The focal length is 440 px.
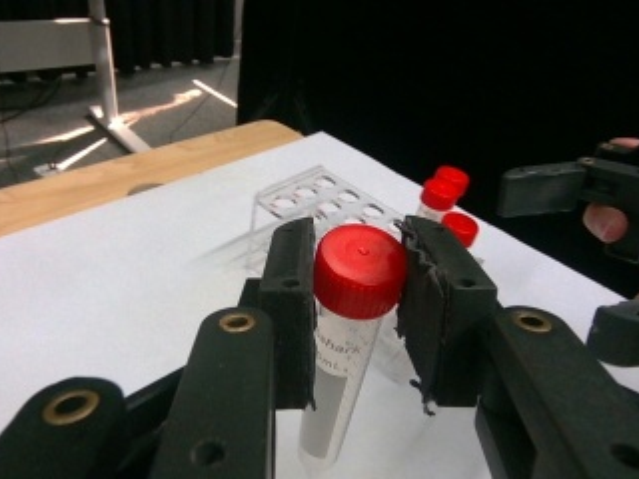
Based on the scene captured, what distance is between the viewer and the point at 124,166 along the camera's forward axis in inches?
18.68

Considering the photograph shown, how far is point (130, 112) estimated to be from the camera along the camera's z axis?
180.0 centimetres

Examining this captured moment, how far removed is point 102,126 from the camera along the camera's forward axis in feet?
5.500

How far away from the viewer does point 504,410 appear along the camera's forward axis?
6.1cm

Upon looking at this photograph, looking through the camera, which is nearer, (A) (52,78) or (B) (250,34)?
(B) (250,34)

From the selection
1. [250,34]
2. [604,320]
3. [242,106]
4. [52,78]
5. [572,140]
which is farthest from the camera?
[52,78]

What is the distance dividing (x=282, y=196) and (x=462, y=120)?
2.682 feet

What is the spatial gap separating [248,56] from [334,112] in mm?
345

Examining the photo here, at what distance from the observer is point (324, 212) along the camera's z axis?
1.051ft

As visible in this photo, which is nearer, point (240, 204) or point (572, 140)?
point (240, 204)

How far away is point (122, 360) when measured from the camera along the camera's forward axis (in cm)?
27.4

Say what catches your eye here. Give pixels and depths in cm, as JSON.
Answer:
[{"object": "red cap", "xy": [358, 270], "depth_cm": 8.3}]

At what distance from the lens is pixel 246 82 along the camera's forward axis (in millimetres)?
1473

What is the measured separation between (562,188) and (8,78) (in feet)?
7.226

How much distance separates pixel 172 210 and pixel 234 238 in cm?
6.7

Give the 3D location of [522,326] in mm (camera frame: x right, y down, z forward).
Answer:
(29, 12, 61)

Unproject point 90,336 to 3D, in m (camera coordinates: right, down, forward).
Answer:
(-0.150, 0.064, 0.283)

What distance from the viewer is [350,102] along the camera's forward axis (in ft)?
4.284
